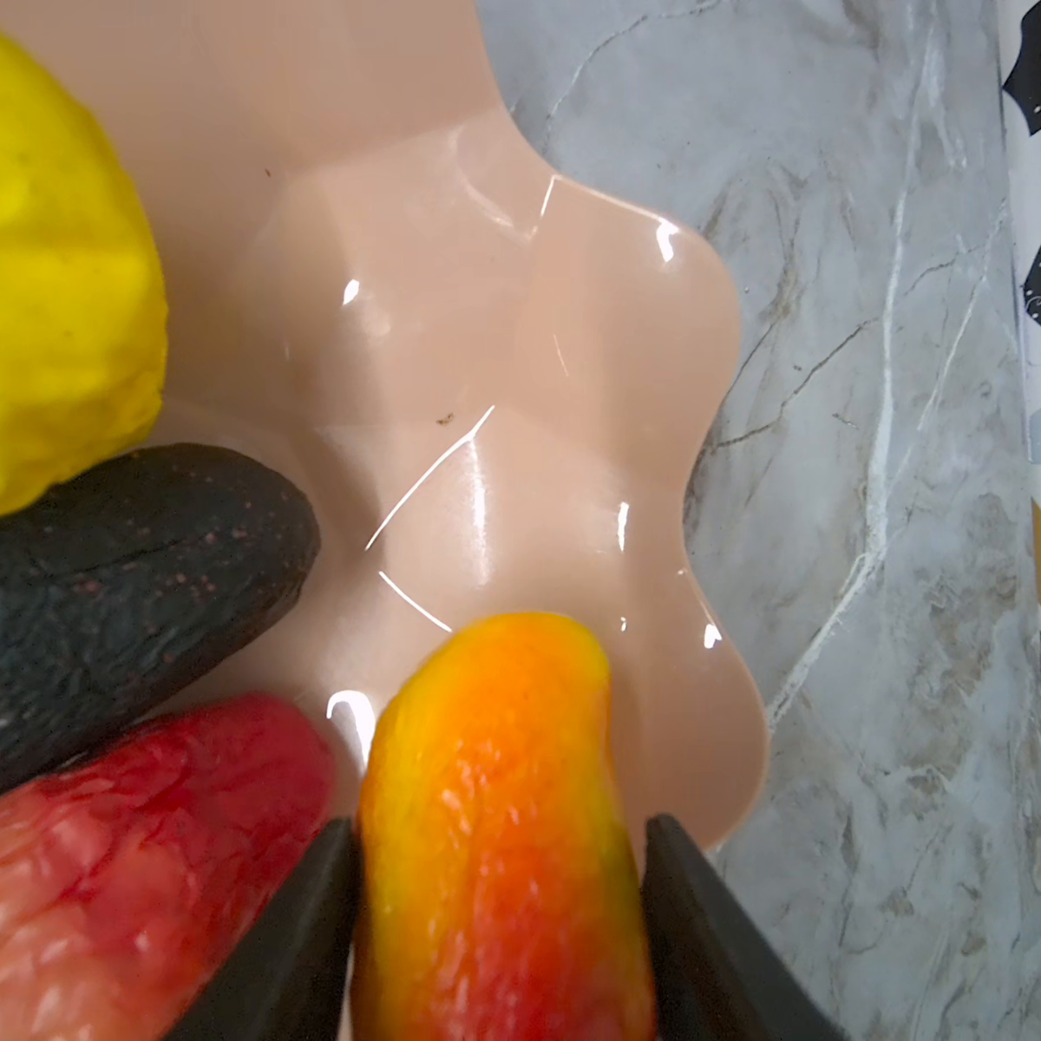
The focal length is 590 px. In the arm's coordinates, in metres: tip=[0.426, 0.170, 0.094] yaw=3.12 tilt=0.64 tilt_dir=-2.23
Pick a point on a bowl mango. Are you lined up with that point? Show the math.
Bowl mango: at (494, 792)
Spot straight below the gripper: (495, 846)
Gap right in the image ≈ -0.006 m
Gap up in the image ≈ 0.014 m
Image right, in the arm's axes = (cos(yaw), sin(yaw)) = (cos(3.12), sin(3.12)) = (-1.000, 0.022)
Image up, in the arm's axes = (-sin(yaw), cos(yaw)) = (-0.022, -1.000)
Move = gap right · image right + gap up · image up = -0.006 · (-1.000, 0.022) + 0.014 · (-0.022, -1.000) = (0.006, -0.014) m
Goal = tip + move = (0.426, 0.170) + (0.006, -0.014) = (0.432, 0.156) m
Distance to move = √(0.006² + (-0.014)²) = 0.015 m
Lined up (within 0.02 m)? 0.015 < 0.02, so yes
